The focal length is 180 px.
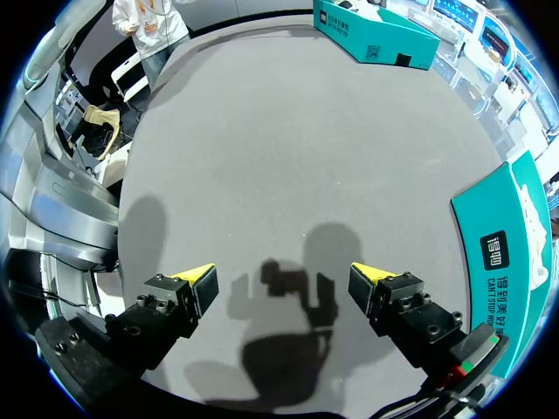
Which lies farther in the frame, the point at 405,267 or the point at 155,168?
the point at 155,168

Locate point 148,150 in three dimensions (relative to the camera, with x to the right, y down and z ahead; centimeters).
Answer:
(-29.2, -10.9, 31.4)

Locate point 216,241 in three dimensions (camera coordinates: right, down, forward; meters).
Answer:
(-0.092, 0.055, 0.238)

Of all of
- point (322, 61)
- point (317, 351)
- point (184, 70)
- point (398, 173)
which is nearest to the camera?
point (317, 351)

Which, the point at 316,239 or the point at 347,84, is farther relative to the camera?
the point at 347,84

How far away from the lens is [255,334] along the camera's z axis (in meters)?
0.190

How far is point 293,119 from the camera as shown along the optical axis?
0.298 meters

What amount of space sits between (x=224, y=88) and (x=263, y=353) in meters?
0.502

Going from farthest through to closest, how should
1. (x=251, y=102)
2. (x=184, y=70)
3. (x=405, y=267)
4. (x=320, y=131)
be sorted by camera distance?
1. (x=184, y=70)
2. (x=251, y=102)
3. (x=320, y=131)
4. (x=405, y=267)

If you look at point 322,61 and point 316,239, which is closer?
point 316,239

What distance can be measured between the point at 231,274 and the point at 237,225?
2.61 inches

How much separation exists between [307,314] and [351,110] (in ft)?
1.107

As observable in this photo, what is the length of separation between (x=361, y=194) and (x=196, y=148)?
0.926ft

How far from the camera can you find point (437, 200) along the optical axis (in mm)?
224

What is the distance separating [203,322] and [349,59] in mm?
640

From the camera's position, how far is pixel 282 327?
0.627 feet

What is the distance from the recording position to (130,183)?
11.45 inches

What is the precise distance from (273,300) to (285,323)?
0.034 meters

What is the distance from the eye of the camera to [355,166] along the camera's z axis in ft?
0.843

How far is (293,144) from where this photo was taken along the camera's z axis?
0.279 metres

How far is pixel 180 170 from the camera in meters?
0.284

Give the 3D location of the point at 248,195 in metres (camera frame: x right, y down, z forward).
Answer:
(-0.049, -0.008, 0.257)

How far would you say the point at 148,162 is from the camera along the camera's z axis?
30.3 cm
